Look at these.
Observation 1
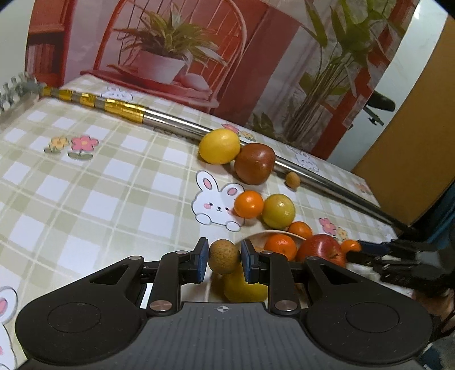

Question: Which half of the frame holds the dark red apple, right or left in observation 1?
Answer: Right

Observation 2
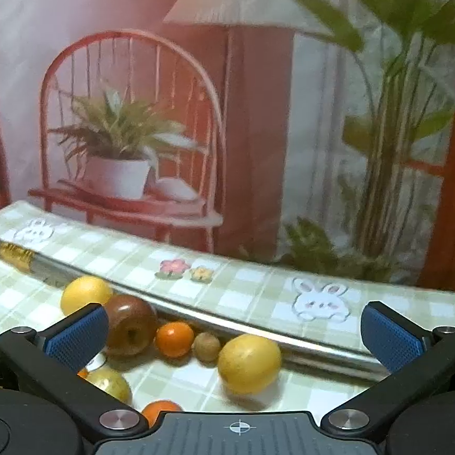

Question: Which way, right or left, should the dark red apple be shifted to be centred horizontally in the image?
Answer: Right

